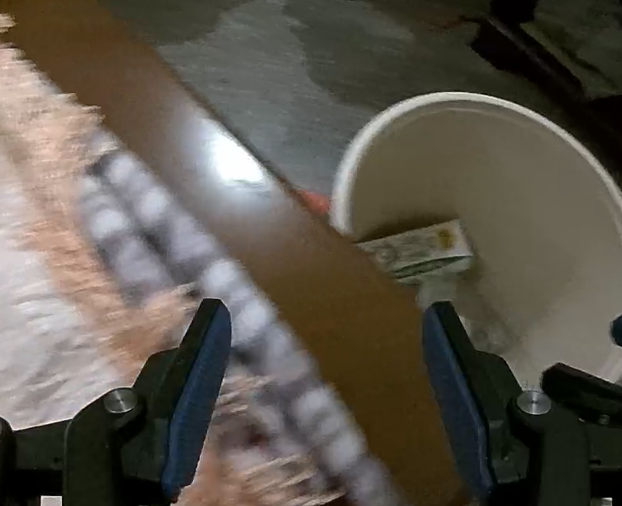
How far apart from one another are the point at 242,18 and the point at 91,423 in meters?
0.974

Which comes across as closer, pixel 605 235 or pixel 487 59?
pixel 605 235

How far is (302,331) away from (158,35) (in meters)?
0.855

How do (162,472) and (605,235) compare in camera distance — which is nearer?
(162,472)

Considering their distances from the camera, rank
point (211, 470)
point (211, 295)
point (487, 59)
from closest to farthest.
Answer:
point (211, 470)
point (211, 295)
point (487, 59)

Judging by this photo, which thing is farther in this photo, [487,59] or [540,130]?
[487,59]

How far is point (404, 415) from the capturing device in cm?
16.6

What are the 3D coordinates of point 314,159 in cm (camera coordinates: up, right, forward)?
(15.4, 0.5, 76.8)

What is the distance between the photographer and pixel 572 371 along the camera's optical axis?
18.1 centimetres

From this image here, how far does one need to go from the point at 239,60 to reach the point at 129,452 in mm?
868

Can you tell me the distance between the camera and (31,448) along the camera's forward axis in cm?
7.1

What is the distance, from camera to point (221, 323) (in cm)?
11.5

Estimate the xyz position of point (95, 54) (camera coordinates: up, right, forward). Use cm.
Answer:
(10.3, -11.8, 21.9)

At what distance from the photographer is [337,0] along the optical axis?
3.179ft

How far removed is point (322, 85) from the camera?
84.0 cm

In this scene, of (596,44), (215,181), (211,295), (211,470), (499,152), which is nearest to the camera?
(211,470)

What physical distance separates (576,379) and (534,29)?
3.017ft

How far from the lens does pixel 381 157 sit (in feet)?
1.180

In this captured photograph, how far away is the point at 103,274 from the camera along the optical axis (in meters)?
0.153

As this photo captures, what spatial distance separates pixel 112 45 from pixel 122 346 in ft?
0.557

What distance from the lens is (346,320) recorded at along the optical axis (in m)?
0.179

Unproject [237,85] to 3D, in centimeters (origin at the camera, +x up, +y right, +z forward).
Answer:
(29.9, -13.5, 80.7)

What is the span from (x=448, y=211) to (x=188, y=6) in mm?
741
